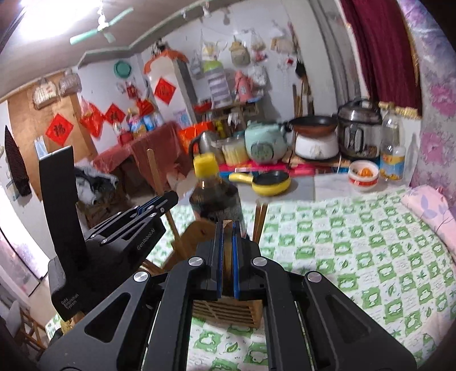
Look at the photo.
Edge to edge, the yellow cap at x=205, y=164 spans 3.3 cm.
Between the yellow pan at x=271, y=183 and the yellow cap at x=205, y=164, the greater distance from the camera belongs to the yellow pan.
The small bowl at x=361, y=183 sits 45.0 cm from the camera.
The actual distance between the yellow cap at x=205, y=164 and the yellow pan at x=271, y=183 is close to 43.8 cm.
